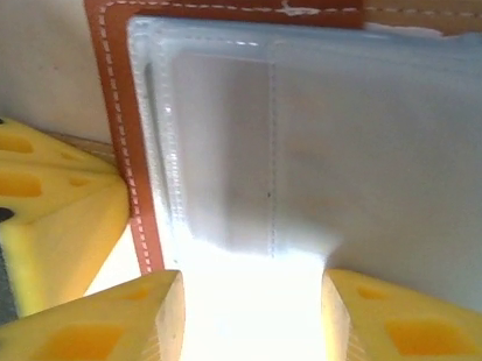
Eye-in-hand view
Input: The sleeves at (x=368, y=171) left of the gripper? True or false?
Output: False
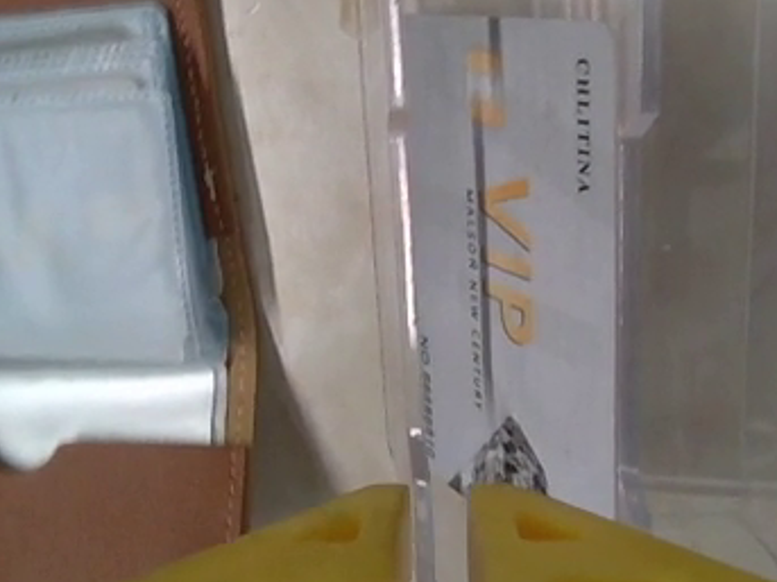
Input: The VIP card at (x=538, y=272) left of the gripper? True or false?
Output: False
